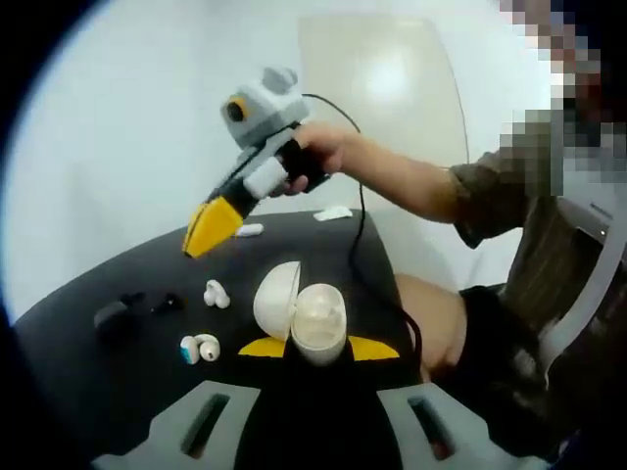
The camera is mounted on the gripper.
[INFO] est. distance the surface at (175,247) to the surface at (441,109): 919 mm
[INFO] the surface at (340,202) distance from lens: 703 mm
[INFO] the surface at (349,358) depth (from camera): 80 mm
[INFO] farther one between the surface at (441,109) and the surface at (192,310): the surface at (441,109)
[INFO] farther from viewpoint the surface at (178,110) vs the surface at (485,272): the surface at (485,272)
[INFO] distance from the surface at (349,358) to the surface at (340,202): 652 mm
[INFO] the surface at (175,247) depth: 383 mm
